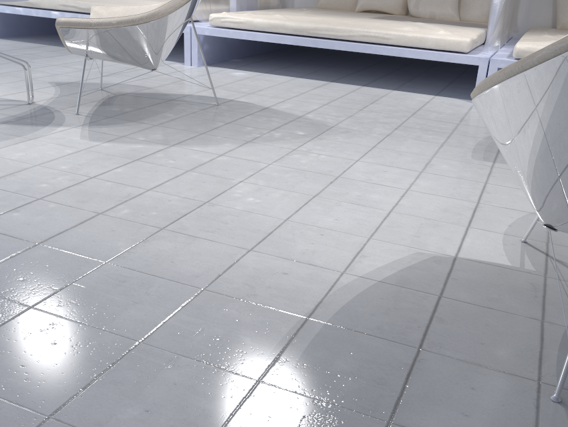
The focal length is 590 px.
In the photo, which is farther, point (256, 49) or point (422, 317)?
point (256, 49)

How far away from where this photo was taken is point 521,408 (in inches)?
43.2

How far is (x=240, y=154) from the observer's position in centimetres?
252

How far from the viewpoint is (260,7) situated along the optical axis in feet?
18.0

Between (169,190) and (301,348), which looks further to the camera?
(169,190)

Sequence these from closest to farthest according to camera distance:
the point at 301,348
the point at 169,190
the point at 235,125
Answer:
the point at 301,348 → the point at 169,190 → the point at 235,125

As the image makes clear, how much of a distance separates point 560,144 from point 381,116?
222 centimetres

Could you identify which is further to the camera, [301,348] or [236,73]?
[236,73]

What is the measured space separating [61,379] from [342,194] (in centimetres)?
124

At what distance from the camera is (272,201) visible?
203 centimetres

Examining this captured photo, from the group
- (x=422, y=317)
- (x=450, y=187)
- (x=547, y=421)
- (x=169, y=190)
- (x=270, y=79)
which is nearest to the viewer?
(x=547, y=421)

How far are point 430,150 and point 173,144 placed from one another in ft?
3.83

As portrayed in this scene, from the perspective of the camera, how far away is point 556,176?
1.24 m

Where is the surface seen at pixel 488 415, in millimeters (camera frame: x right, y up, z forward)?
(376, -371, 1075)

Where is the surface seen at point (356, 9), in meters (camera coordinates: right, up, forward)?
(0.70, 1.96, 5.68)

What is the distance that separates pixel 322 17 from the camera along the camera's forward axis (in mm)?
4668

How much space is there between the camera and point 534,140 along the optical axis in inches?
48.4

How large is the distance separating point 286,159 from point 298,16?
2.54m

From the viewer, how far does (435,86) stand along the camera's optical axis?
4.38 meters

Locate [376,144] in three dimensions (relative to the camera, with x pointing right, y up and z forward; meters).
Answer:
(0.44, 0.32, 2.78)

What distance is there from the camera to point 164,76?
4.14 meters

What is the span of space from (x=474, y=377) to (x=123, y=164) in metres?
1.61

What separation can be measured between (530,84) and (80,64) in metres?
3.92
